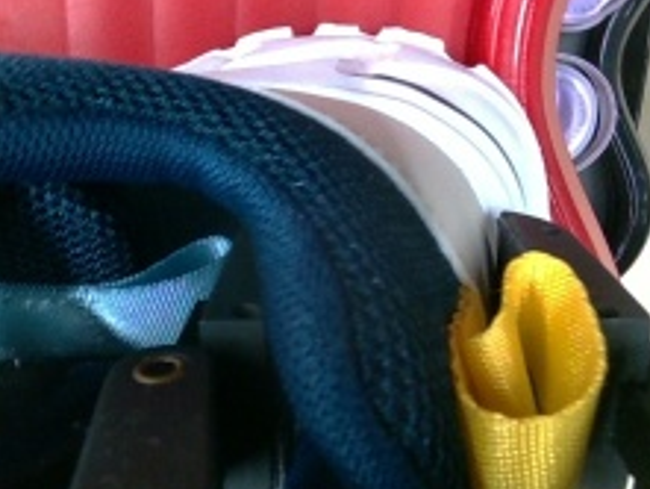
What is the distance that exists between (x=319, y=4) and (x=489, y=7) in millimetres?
38

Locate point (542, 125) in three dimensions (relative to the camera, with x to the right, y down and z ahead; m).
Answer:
(0.050, -0.027, 0.143)

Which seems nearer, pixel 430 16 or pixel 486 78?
pixel 486 78

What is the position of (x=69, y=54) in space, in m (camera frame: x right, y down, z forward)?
(-0.058, -0.043, 0.144)

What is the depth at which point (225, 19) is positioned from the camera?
14.2 centimetres

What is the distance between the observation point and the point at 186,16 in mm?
141

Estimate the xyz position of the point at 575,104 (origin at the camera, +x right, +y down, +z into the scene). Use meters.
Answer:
(0.124, -0.069, 0.311)

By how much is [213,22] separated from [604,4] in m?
0.23

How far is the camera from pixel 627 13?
0.31 meters

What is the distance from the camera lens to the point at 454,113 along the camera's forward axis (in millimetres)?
105

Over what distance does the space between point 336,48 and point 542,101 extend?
55mm

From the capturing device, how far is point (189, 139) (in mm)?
75

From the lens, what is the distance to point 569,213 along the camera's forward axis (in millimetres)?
142

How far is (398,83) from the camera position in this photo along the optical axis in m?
0.10

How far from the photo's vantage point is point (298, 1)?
142 mm

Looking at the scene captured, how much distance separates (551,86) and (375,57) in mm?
55

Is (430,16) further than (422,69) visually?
Yes

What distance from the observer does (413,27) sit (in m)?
0.14

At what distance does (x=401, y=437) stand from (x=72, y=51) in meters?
0.12
